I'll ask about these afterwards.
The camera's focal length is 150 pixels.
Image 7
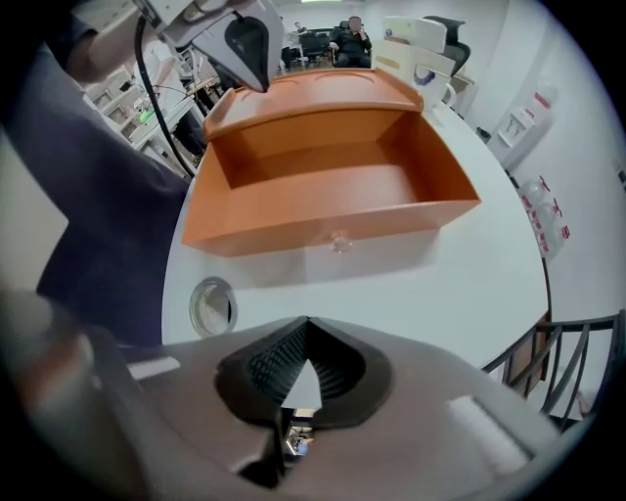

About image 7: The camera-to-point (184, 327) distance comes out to 14 centimetres.
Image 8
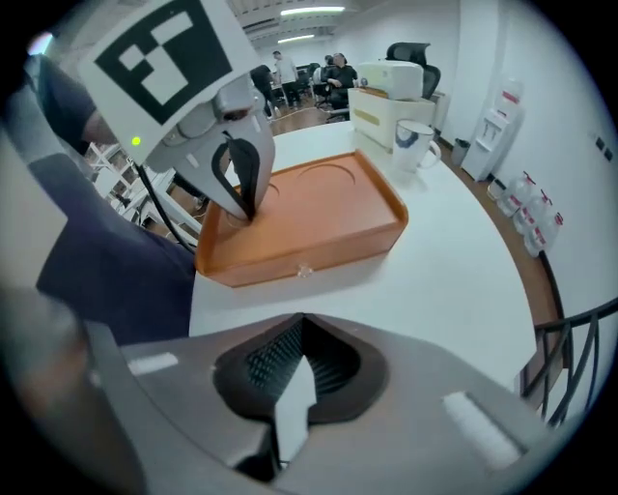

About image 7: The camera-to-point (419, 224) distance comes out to 12 centimetres.
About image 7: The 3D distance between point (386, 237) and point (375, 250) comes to 2 centimetres.
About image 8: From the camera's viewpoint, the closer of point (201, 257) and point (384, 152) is point (201, 257).
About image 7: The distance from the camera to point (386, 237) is 14 centimetres.
